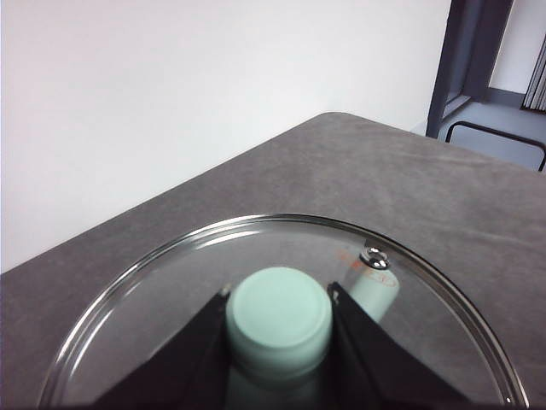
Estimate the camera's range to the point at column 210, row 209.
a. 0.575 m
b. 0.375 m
a
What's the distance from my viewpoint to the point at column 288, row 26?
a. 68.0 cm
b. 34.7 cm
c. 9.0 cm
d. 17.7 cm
a
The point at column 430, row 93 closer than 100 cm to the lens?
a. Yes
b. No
b
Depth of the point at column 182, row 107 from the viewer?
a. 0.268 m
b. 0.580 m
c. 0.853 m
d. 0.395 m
b
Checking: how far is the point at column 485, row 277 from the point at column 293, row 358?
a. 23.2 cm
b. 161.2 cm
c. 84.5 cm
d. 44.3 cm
d
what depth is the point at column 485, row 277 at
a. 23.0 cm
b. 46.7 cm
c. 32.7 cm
b
